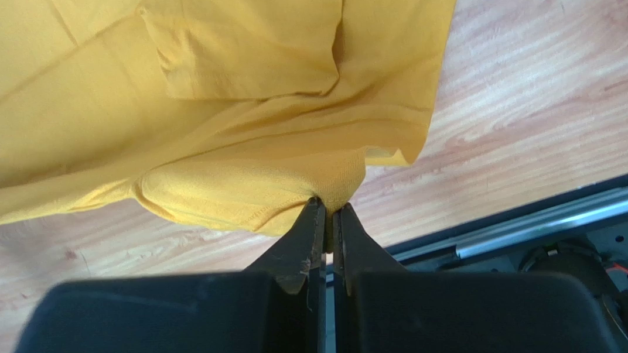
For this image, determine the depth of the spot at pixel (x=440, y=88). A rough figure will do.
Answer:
28 cm
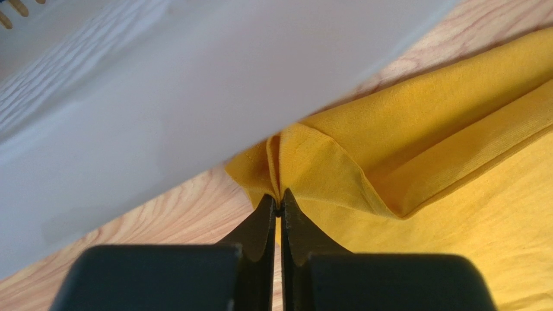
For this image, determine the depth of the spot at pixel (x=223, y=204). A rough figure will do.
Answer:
17 cm
